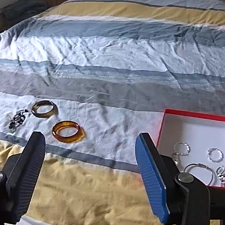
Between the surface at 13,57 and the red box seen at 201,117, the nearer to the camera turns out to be the red box seen at 201,117.
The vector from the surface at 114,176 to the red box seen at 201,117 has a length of 0.27 m.
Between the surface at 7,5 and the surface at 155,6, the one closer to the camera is the surface at 155,6.
